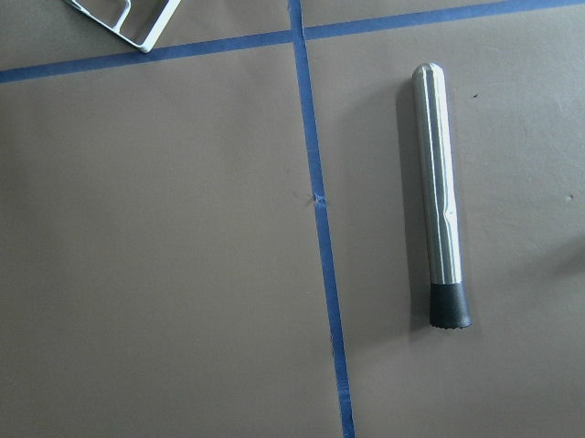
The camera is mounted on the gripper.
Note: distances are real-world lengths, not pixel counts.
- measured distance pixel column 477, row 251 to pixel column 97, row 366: 335 millimeters.
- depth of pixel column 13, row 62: 344 millimeters.
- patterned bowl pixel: Not in view.
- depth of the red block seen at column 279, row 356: No red block in this image.
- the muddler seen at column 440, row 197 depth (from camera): 333 millimeters.
